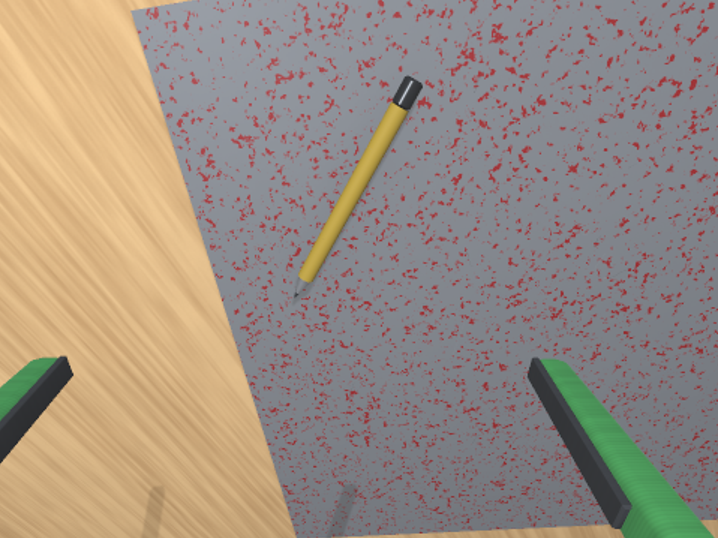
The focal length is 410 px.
please estimate depth for the surface at <577, 171>
Report lengths in centimetres. Reply in plain English.
I'd say 18.6 cm.
please estimate depth for the surface at <29, 53>
Report lengths in centimetres. Reply in plain English.
I'd say 16.2 cm.
please estimate depth for the pen at pixel <360, 179>
Report lengths in centimetres. Reply in plain English.
I'd say 17.8 cm.
please estimate depth for the surface at <83, 98>
Report lengths in centimetres. Reply in plain English.
I'd say 17.1 cm.
please estimate depth for the surface at <420, 122>
Report lengths in centimetres. Reply in plain English.
I'd say 17.5 cm.
please estimate depth for the surface at <498, 210>
Report lengths in centimetres. Reply in plain English.
I'd say 19.4 cm.
How much is the distance from the surface at <433, 514> to the pen at pixel <360, 179> in centimetres? Reply in plain English.
Looks like 25.4 cm.
